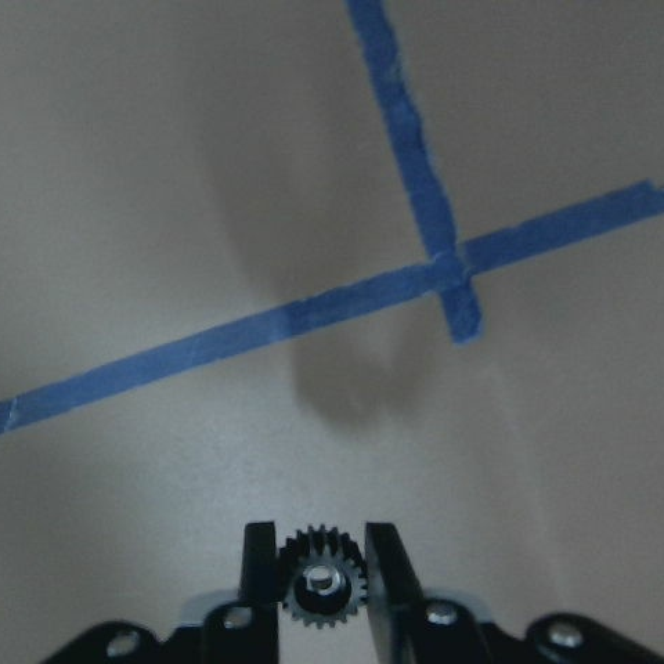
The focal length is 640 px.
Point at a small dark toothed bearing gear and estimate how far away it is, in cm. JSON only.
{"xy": [323, 566], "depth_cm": 15.1}
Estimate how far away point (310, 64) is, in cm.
16.3
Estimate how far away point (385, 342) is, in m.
0.18
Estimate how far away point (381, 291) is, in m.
0.18
